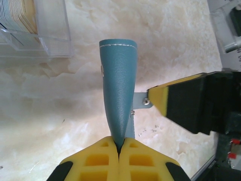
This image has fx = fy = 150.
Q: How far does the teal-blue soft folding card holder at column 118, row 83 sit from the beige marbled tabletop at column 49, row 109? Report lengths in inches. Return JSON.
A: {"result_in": 5.6}
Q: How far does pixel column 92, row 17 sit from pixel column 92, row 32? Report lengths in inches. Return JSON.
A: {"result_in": 1.0}
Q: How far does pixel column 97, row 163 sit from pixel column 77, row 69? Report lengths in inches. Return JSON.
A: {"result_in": 6.4}
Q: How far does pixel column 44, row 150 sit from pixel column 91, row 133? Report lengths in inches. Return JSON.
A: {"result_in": 2.5}
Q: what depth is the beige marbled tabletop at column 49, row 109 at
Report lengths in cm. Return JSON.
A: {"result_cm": 18.5}
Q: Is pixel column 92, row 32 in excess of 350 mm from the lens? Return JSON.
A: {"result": false}
